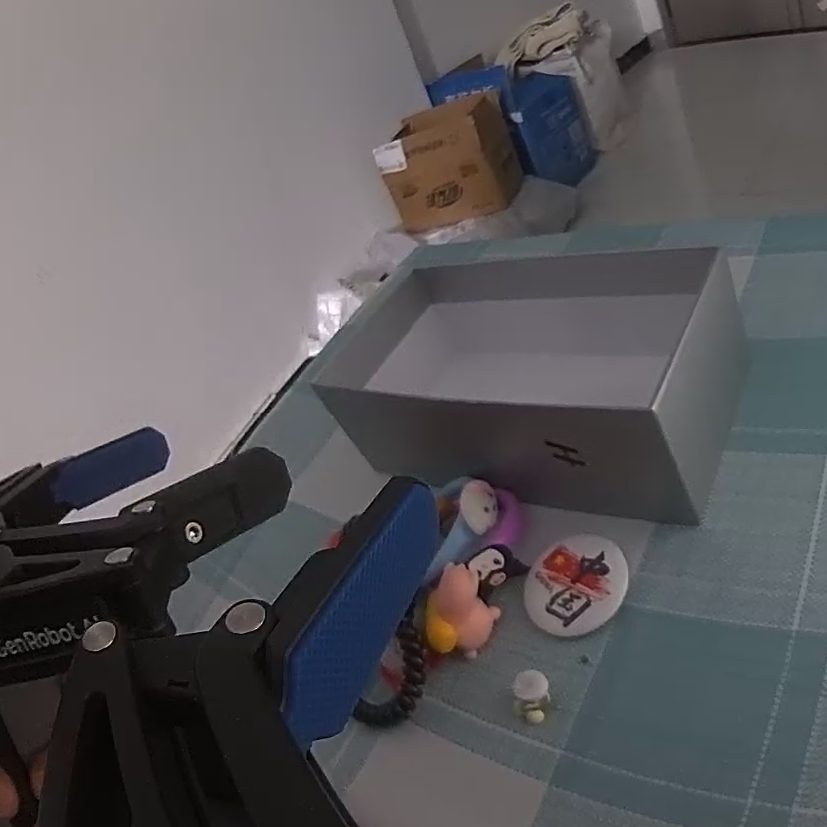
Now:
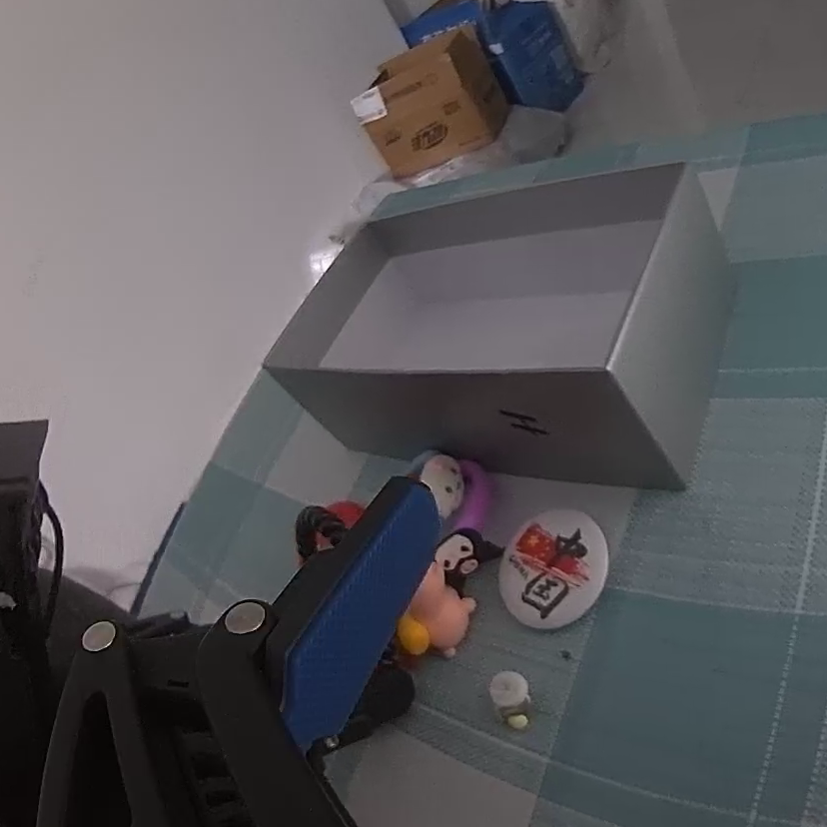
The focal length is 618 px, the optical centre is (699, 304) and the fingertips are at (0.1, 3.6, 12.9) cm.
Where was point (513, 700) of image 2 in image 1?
[535, 696]
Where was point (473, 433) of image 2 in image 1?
[512, 464]
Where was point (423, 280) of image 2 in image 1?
[463, 326]
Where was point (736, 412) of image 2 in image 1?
[746, 463]
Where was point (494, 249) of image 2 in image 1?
[534, 307]
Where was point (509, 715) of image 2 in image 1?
[529, 710]
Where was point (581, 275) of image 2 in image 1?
[618, 334]
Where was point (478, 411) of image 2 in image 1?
[523, 441]
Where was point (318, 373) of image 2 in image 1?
[362, 393]
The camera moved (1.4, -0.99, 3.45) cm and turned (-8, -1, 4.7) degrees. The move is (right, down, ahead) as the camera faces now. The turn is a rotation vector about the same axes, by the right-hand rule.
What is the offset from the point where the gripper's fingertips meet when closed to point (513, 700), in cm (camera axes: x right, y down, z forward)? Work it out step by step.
Same point in image 1: (535, 696)
Lens distortion: significant, but it mostly cancels in the depth
With the camera's turn undone = (535, 696) rotated by (8, 1, -4.7) degrees = (585, 593)
Shift in y = 593 − 700 = -107 px
Pixels from centre = 593 − 304 = 289 px
Depth = (focal length × move down − pixels from centre × move ahead) / shift = (618 × (-0.99) − 289 × 3.45) / (-107) = (-611.82 − 997.05) / (-107) = -1608.87 / (-107) = 15.0 cm
Right of the camera ≈ -5.5 cm
Down from the camera ≈ 11.8 cm
From the fingertips = (right, down, depth) − fingertips = (-5.5, 11.8, 15.0) − (0.1, 3.6, 12.9) = (-5.6, 8.2, 2.1) cm
Would closing now pinch that exact spot? no
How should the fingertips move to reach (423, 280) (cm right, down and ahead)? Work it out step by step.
Same point in image 1: (463, 326)
Lens distortion: too large to triangulate
Estimated depth ≈ 29.7 cm
Right of the camera ≈ -14.3 cm
Down from the camera ≈ -1.2 cm
From the fingertips = (right, down, depth) − fingertips = (-14.3, -1.2, 29.7) − (0.1, 3.6, 12.9) = (-14.4, -4.8, 16.8) cm
Would closing now pinch that exact spot? no
